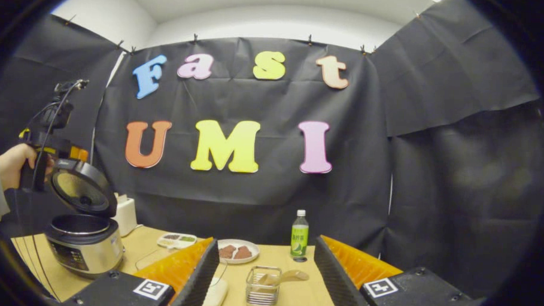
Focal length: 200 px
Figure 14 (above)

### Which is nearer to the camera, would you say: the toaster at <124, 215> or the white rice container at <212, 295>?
The white rice container

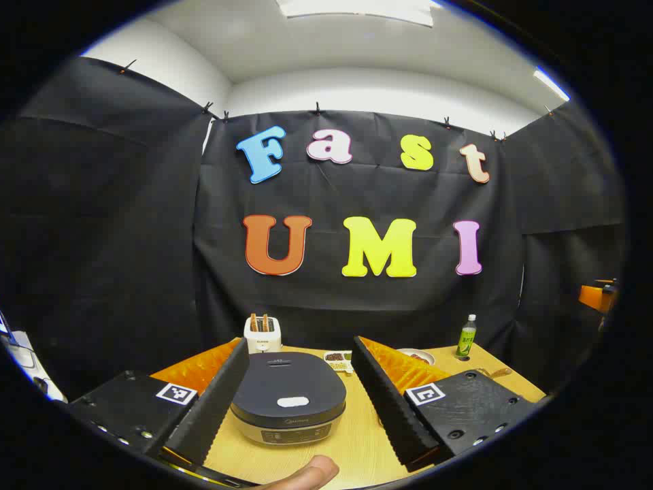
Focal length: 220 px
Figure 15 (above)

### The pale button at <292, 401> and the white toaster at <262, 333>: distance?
0.396 m

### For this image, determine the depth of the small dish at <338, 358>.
0.719 m

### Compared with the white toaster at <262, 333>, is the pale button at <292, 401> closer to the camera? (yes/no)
Yes

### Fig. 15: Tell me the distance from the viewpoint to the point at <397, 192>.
0.979 m

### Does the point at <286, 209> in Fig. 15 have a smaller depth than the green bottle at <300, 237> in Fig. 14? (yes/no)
No

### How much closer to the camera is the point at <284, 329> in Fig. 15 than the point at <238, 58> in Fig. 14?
0.139 m

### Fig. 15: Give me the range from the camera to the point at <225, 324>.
0.914 m

